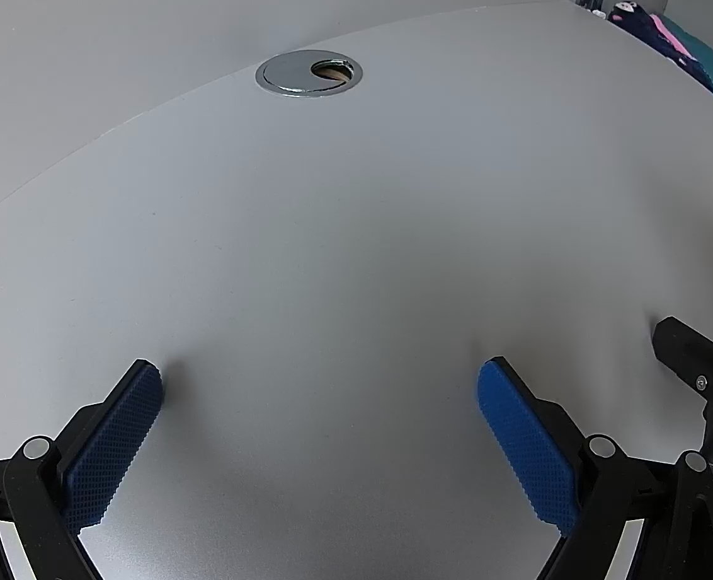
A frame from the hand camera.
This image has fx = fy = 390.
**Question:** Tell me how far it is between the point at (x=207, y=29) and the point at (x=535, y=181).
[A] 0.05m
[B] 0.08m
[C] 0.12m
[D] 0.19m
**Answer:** D

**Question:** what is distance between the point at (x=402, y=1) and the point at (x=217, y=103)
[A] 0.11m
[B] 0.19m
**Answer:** B

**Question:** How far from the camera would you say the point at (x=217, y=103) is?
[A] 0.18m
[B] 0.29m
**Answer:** A

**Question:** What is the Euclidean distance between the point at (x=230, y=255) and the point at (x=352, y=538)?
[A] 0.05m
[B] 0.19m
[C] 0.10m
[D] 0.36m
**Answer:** C

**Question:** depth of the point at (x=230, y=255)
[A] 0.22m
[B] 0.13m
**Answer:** B

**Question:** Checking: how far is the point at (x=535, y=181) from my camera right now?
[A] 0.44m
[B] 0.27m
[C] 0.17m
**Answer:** C

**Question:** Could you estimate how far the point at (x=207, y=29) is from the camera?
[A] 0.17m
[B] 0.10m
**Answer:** A

